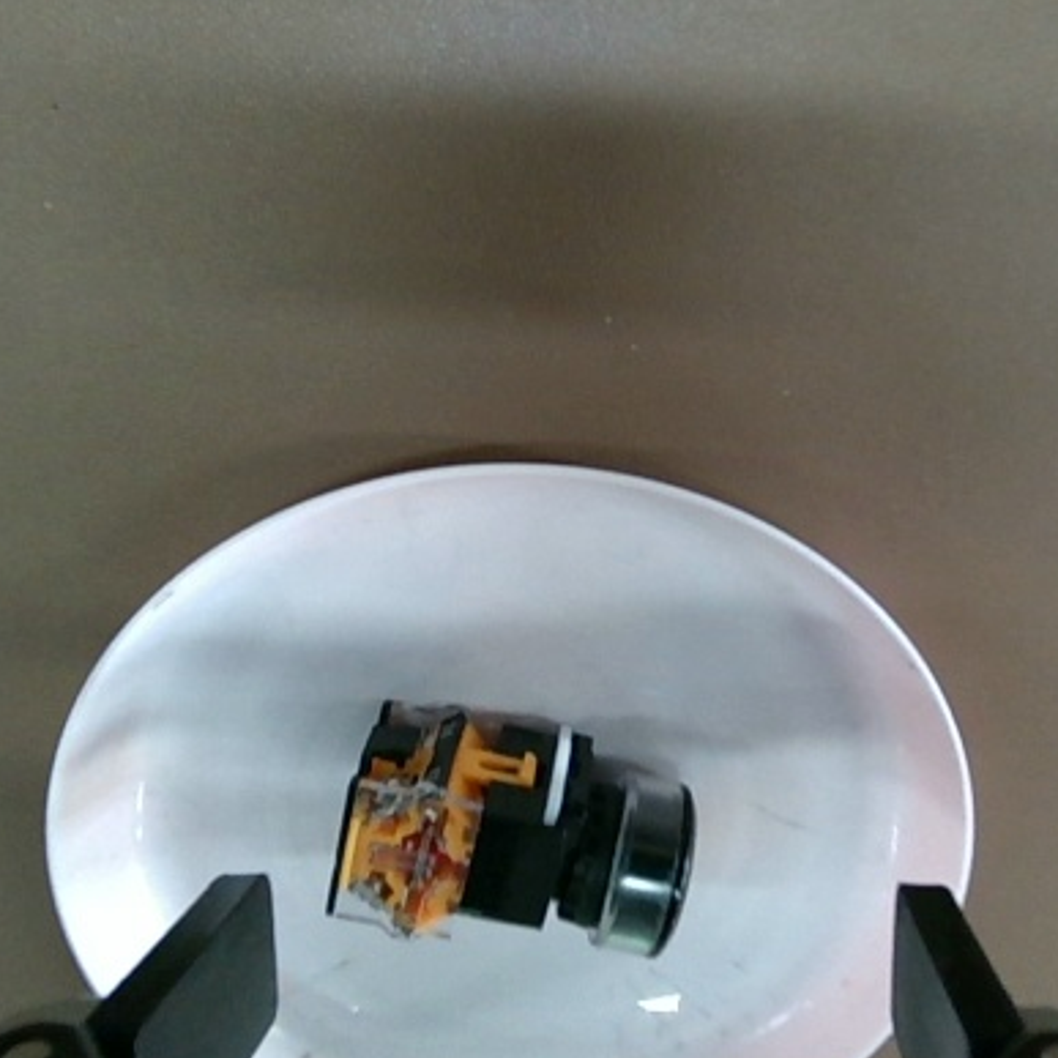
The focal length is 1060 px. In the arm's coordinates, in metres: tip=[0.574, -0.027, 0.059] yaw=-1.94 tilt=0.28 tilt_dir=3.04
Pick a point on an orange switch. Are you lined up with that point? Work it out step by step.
Orange switch: at (498, 826)
Spot straight below the gripper: (585, 707)
Gap right in the image ≈ -0.017 m
Gap up in the image ≈ -0.010 m
Image right, in the arm's axes = (cos(yaw), sin(yaw)) = (cos(-1.94), sin(-1.94)) = (-0.361, -0.933)
Image up, in the arm's axes = (-sin(yaw), cos(yaw)) = (0.933, -0.361)
Move = gap right × image right + gap up × image up = -0.017 × (-0.361, -0.933) + (-0.010) × (0.933, -0.361) = (-0.003, 0.019) m
Goal = tip + move = (0.574, -0.027) + (-0.003, 0.019) = (0.571, -0.008) m
Distance to move = √((-0.003)² + 0.019²) = 0.019 m
Lined up (within 0.02 m)? 0.019 < 0.02, so yes
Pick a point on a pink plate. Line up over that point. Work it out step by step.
Pink plate: at (684, 586)
Spot straight below the gripper: (585, 707)
Gap right in the image ≈ 0.020 m
Gap up in the image ≈ 0.028 m
Image right, in the arm's axes = (cos(yaw), sin(yaw)) = (cos(-1.94), sin(-1.94)) = (-0.361, -0.933)
Image up, in the arm's axes = (-sin(yaw), cos(yaw)) = (0.933, -0.361)
Move = gap right × image right + gap up × image up = 0.020 × (-0.361, -0.933) + 0.028 × (0.933, -0.361) = (0.019, -0.029) m
Goal = tip + move = (0.574, -0.027) + (0.019, -0.029) = (0.593, -0.056) m
Distance to move = √(0.019² + (-0.029)²) = 0.035 m
Lined up to begin with (within 0.02 m)? 0.035 ≥ 0.02, so no
